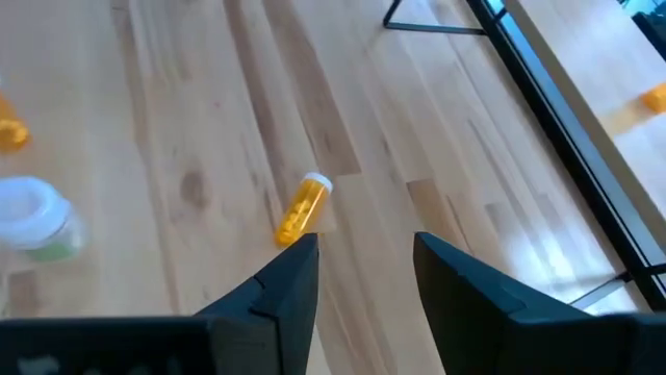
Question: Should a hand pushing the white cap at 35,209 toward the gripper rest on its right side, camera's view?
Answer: No.

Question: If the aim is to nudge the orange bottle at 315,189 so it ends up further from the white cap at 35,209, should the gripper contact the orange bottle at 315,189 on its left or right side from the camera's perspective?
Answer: Left.

